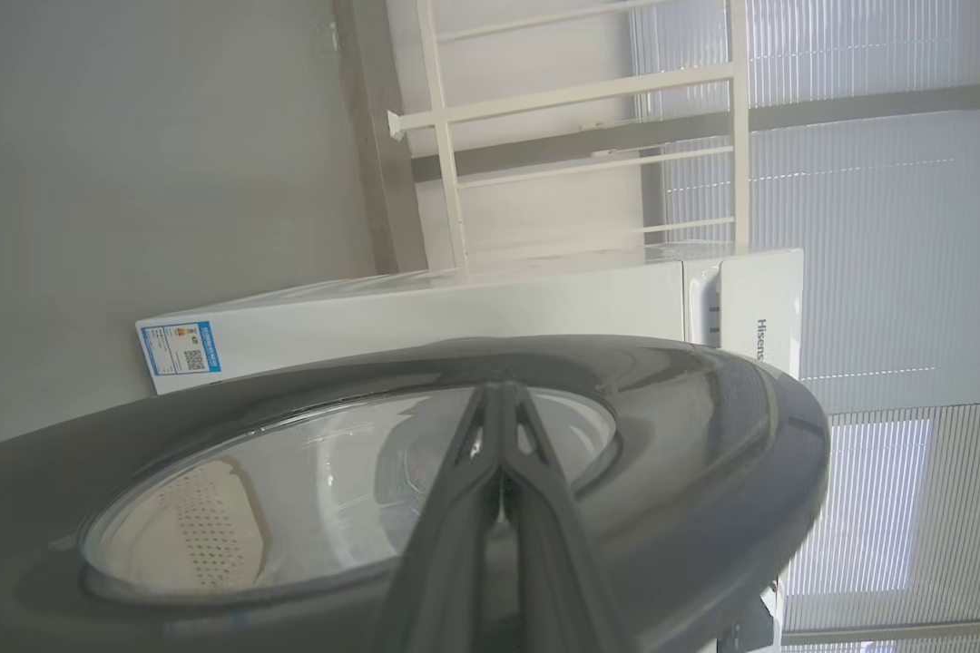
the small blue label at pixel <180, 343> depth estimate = 21 inches
